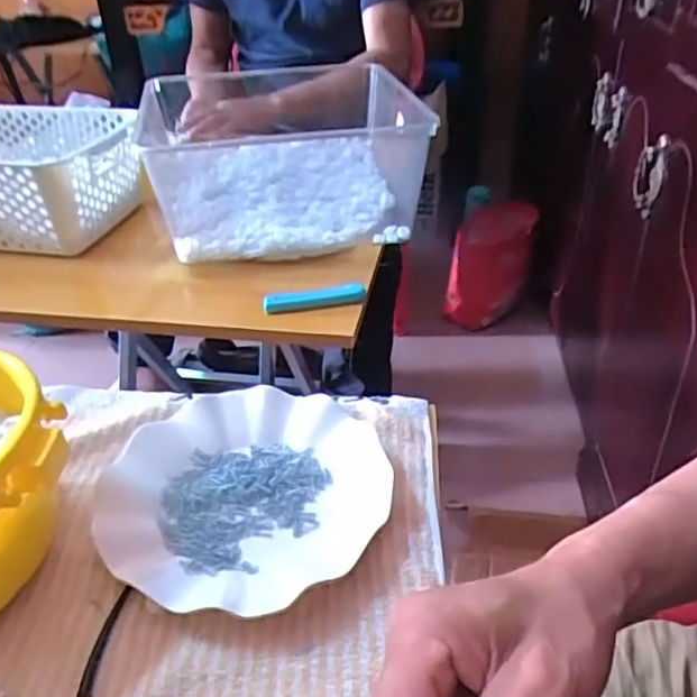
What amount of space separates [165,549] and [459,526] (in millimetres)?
700

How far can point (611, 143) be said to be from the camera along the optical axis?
1089mm

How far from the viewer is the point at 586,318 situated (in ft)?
4.45

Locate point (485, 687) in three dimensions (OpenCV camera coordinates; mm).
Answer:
(51, 125, 241)

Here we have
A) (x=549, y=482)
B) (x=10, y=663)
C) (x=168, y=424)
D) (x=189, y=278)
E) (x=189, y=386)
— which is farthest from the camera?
(x=189, y=386)

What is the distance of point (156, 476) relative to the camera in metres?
0.45

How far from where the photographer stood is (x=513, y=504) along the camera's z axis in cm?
107.6

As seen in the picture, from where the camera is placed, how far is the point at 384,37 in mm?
1355

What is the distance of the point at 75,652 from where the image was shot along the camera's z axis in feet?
1.16

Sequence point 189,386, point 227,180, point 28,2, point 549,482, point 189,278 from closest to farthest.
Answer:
point 189,278 → point 227,180 → point 549,482 → point 189,386 → point 28,2

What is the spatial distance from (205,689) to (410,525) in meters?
0.15

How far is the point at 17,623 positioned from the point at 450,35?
186.1cm

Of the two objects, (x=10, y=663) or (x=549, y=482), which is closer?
(x=10, y=663)

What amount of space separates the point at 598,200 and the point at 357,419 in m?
0.82

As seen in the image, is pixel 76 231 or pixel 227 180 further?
pixel 227 180

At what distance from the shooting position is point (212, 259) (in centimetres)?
70.4

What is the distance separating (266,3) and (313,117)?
0.20 metres

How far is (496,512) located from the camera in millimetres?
1057

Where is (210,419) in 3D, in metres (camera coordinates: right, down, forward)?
(-0.101, 0.052, 0.485)

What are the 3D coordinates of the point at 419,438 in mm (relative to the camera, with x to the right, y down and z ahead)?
(52, 66, 484)

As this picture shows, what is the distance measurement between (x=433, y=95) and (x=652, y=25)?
4.127 ft

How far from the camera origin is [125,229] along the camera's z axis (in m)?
0.81

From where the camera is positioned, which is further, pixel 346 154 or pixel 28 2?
pixel 28 2
